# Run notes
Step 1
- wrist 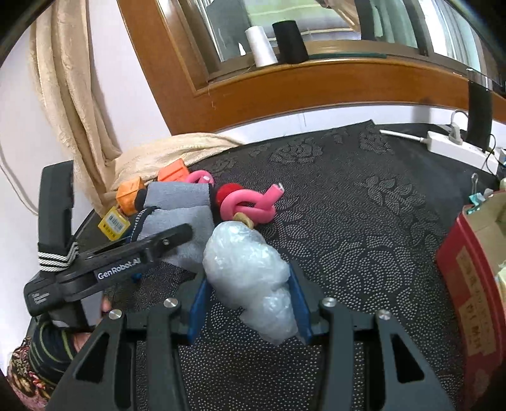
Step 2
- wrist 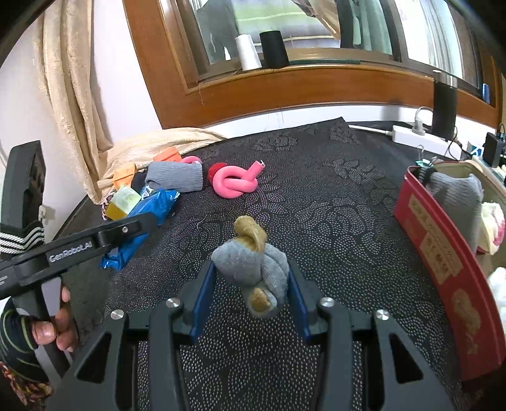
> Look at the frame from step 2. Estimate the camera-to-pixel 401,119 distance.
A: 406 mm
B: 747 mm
A: 406 mm
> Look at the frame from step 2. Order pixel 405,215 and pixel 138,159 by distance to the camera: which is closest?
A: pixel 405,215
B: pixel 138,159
A: pixel 405,215
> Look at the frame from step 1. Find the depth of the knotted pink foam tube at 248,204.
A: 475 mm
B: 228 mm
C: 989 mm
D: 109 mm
B: 228 mm
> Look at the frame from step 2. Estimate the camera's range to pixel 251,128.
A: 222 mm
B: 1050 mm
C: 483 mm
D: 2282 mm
C: 483 mm
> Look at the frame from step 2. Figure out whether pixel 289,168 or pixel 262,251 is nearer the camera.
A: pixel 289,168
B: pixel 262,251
B: pixel 262,251
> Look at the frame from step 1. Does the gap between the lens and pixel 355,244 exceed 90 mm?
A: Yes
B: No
A: Yes
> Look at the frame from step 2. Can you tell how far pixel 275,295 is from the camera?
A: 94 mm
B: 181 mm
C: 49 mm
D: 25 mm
A: 94 mm
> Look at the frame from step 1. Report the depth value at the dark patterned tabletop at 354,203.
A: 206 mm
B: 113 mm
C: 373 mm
A: 206 mm
